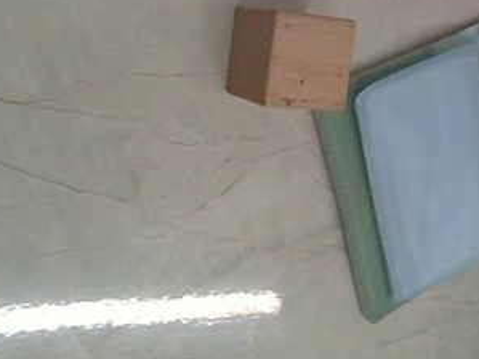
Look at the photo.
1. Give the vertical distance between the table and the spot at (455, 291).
0.0 centimeters.
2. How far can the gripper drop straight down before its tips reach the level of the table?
12.3 centimeters.
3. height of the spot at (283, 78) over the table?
3.0 centimeters.
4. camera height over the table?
19.7 centimeters.
